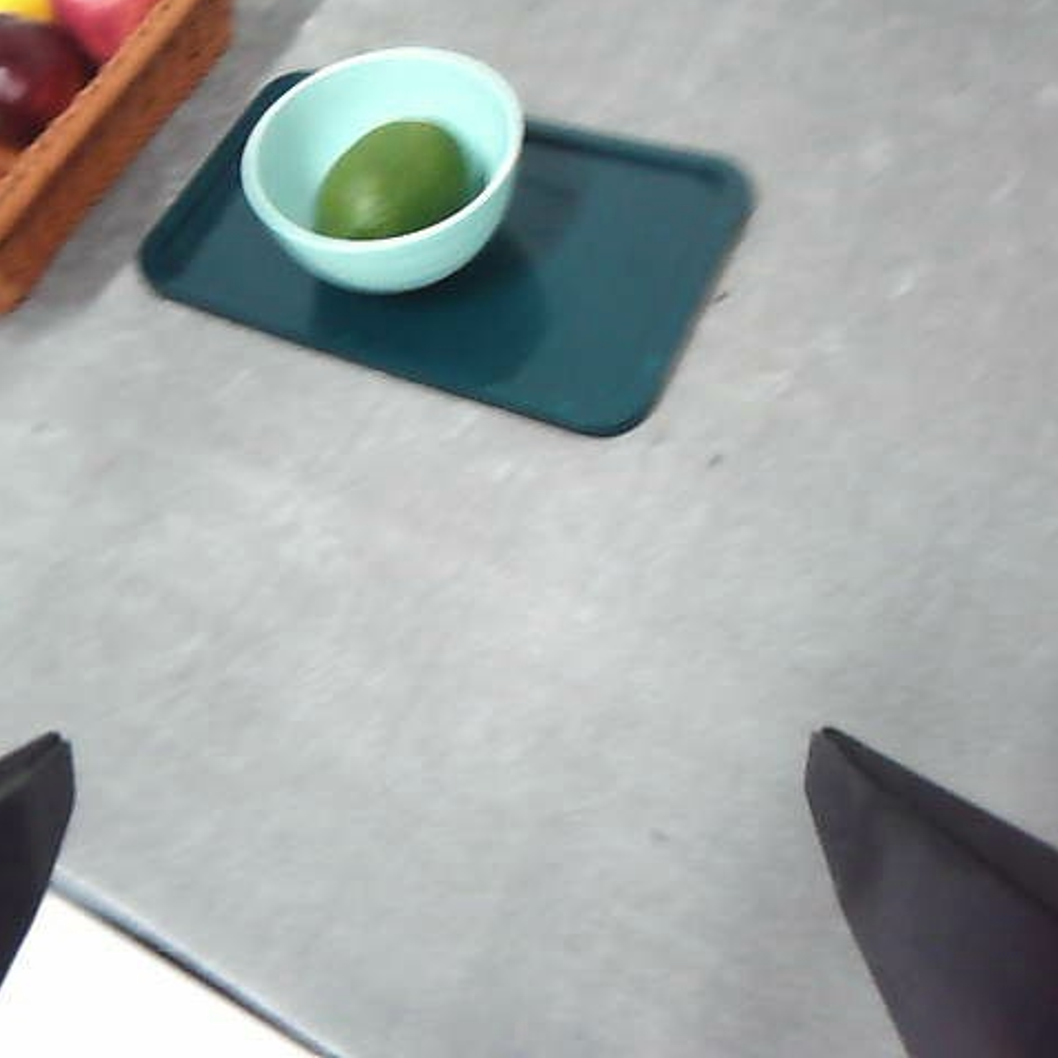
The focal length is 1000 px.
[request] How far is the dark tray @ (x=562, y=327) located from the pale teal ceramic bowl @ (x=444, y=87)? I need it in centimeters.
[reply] Roughly 12.2 centimetres in a straight line.
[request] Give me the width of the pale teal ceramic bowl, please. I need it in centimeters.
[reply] 11.7 centimetres, roughly.
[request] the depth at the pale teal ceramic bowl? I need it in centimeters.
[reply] About 45.4 centimetres.
